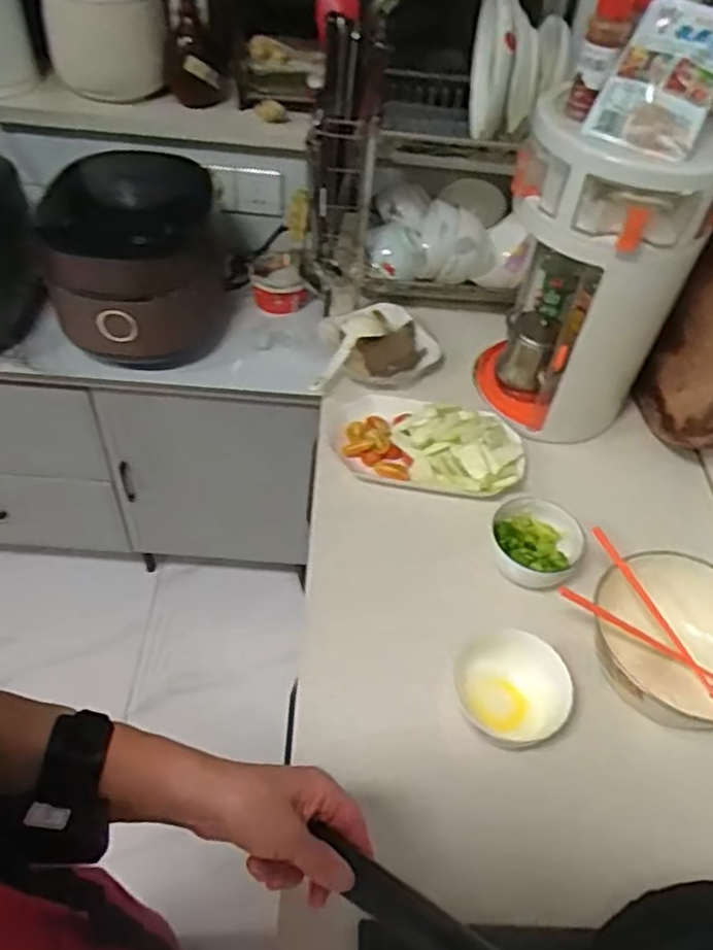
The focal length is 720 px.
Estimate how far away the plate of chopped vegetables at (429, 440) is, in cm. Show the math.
Endpoints: (337, 432), (526, 462)
Real size: about 26.0 cm
Size in pixels = sqrt((526 - 337)^2 + (462 - 432)^2) = 191 px
Distance from the camera = focal length * real size / size in pixels = 720 * 26.0 / 191 = 98.0 cm
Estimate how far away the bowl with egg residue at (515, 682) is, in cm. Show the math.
Endpoints: (455, 688), (574, 688)
Real size: about 12.7 cm
Size in pixels = 574 - 455 = 119 px
Distance from the camera = focal length * real size / size in pixels = 720 * 12.7 / 119 = 76.8 cm
